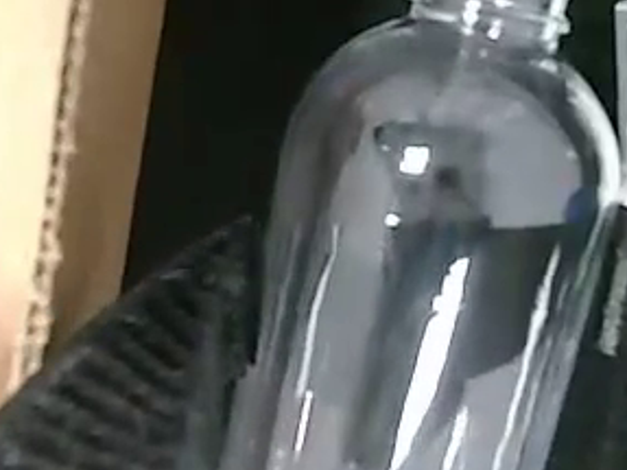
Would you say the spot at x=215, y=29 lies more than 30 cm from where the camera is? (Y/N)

N

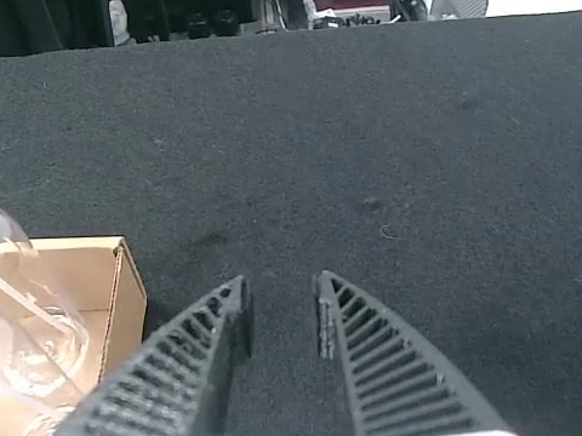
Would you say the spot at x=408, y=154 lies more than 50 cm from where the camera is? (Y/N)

N

